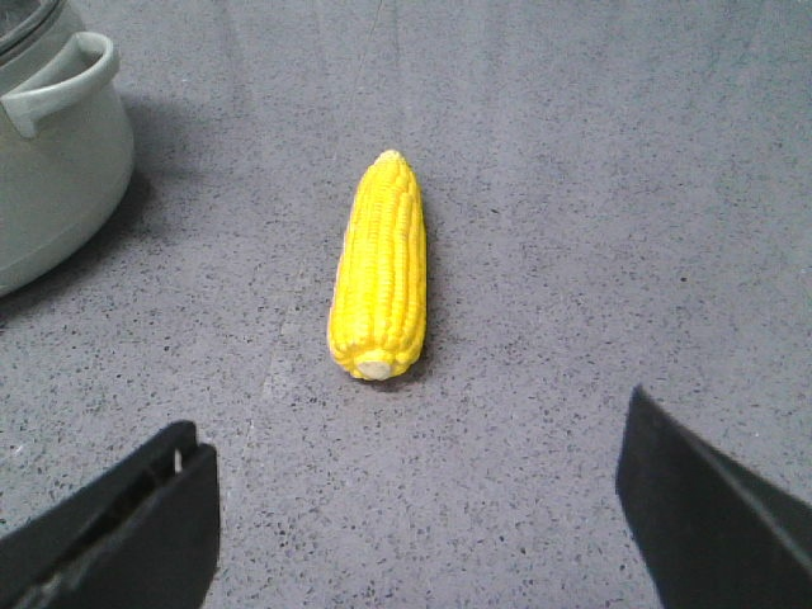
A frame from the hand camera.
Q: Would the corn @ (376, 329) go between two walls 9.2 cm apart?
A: Yes
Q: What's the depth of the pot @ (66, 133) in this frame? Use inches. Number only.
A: 13.8
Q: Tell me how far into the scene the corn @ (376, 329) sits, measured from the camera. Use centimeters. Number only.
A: 31.0
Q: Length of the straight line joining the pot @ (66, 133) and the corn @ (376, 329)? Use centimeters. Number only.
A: 20.8
